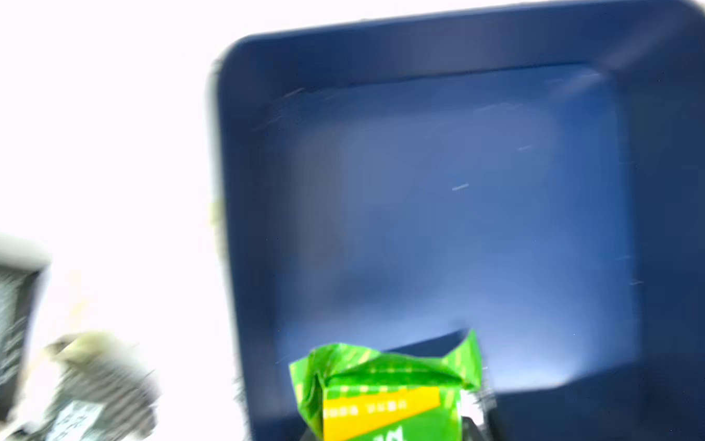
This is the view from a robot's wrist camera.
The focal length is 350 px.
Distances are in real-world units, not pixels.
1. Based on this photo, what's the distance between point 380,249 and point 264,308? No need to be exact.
~62 mm
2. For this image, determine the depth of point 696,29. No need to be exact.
~120 mm
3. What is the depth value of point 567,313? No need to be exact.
~166 mm
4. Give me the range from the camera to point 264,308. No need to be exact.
~171 mm
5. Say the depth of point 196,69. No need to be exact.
~188 mm
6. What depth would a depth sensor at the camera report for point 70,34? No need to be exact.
~194 mm
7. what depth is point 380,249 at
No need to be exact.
~176 mm
